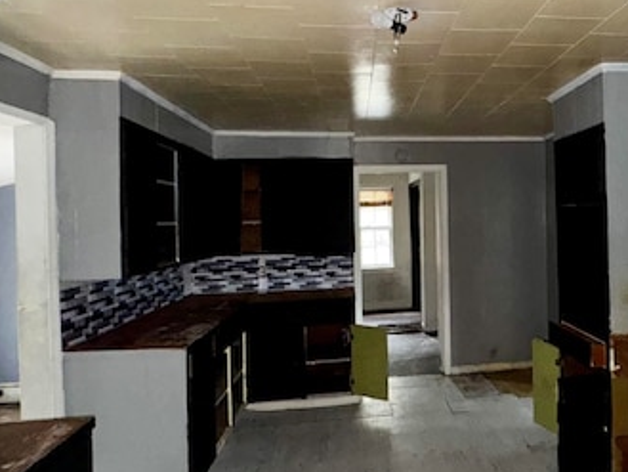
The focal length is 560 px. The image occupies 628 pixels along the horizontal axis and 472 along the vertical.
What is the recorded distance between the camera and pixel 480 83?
3438 mm

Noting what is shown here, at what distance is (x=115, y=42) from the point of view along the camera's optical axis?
2912mm

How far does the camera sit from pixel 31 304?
334cm

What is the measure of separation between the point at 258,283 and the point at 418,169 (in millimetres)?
2011

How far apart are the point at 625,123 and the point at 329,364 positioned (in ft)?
10.2

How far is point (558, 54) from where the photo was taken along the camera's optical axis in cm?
277

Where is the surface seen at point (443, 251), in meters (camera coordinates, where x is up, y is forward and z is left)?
(-0.16, 5.75, -1.39)

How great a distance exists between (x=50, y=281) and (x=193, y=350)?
32.6 inches

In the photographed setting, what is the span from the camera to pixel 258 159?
16.7ft

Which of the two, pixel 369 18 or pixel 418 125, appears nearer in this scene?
pixel 369 18

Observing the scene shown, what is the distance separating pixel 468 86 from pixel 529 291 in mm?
3025

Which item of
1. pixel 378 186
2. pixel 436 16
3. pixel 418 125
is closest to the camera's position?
pixel 436 16

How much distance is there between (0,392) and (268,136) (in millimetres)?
3190

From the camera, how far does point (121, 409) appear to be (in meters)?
3.39

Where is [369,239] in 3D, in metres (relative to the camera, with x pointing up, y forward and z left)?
(-0.06, 9.39, -0.98)

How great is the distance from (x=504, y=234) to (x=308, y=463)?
322 centimetres

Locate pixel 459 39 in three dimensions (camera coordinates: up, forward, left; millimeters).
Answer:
(946, 2578, -701)

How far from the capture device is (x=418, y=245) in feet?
29.9

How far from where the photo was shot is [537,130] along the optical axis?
5.30 meters

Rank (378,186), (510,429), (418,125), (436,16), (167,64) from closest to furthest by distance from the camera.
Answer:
(436,16), (167,64), (510,429), (418,125), (378,186)

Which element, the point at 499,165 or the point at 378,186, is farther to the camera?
the point at 378,186

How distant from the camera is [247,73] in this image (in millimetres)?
3376

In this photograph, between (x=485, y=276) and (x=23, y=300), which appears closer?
(x=23, y=300)
